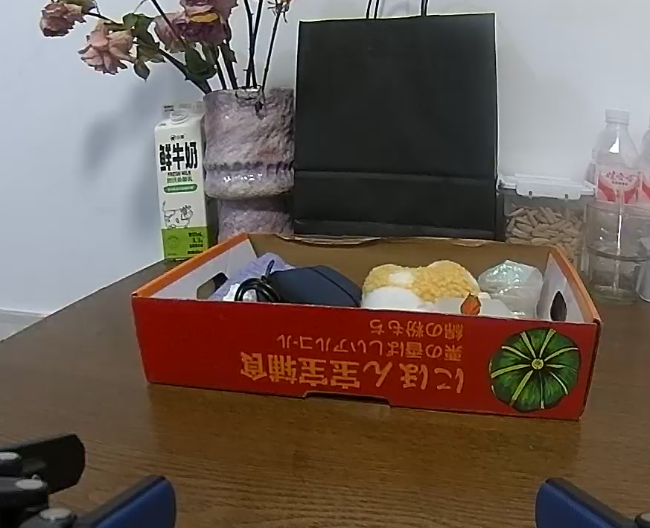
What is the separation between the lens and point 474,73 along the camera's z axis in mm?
609

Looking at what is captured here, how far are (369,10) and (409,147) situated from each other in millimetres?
241

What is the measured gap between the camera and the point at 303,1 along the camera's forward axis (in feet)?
2.53

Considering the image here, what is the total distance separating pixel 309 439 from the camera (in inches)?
13.10

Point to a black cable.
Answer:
(260, 287)

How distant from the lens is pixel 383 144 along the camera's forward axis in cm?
67.6

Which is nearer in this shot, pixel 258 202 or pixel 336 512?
pixel 336 512

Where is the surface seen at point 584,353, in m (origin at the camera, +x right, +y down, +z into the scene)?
(0.165, 0.053, 0.322)

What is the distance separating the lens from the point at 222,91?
2.327ft

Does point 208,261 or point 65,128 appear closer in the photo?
point 208,261

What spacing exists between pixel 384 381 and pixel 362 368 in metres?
0.02

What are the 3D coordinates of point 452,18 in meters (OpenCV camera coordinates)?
(0.146, -0.299, 0.607)

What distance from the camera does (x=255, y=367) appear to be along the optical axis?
0.39m

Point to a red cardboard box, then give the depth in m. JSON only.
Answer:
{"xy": [372, 368], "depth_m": 0.362}

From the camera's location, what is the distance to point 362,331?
1.166 feet

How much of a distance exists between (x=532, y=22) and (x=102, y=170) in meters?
0.76

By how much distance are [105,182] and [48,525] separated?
3.219 feet

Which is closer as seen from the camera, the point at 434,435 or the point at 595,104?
the point at 434,435

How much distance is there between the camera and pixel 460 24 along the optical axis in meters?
0.60
